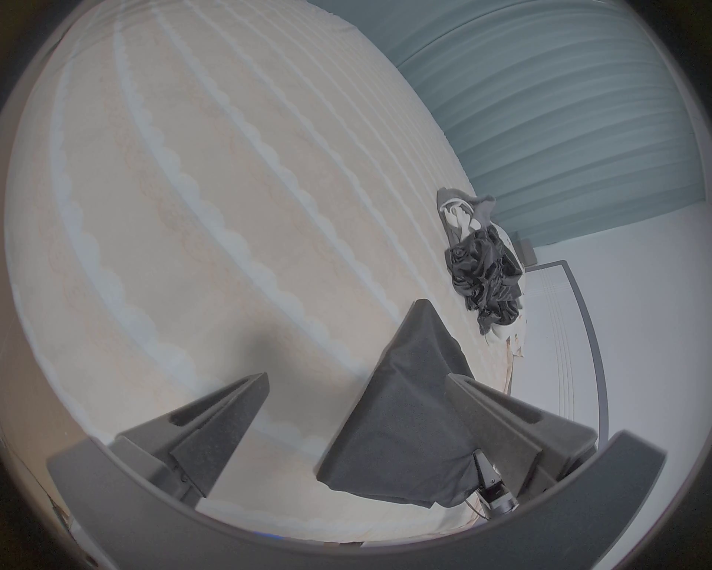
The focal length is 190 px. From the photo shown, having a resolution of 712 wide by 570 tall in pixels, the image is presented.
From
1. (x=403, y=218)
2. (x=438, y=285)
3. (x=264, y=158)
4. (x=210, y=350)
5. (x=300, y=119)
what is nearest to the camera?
(x=210, y=350)

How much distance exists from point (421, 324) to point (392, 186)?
205 millimetres

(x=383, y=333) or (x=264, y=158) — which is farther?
(x=383, y=333)

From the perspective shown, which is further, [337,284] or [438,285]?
[438,285]

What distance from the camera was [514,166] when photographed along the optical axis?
3.107 ft

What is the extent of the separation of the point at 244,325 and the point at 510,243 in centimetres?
136.7

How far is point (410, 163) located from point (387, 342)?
0.357m

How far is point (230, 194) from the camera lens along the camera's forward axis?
0.388ft

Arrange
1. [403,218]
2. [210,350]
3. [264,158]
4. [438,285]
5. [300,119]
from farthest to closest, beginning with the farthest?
[438,285], [403,218], [300,119], [264,158], [210,350]

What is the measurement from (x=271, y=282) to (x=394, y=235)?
17.2 centimetres

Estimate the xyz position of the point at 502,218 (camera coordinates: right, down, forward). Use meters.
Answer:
(1.179, -0.528, 1.251)

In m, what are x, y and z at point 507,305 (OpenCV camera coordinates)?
(0.392, 0.052, 0.411)

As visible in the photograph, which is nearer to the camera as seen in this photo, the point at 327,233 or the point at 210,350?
the point at 210,350

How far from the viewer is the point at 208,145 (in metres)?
0.108

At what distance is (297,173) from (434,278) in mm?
251

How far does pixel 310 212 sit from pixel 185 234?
10.2cm

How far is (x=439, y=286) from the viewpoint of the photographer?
31.0cm

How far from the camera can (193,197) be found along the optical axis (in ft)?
0.326

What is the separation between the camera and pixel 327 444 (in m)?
0.128

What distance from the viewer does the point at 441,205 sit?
389 mm

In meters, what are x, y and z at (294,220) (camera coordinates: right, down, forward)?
(-0.049, -0.053, 0.152)

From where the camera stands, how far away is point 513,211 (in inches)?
45.86

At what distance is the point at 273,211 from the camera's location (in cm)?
14.0
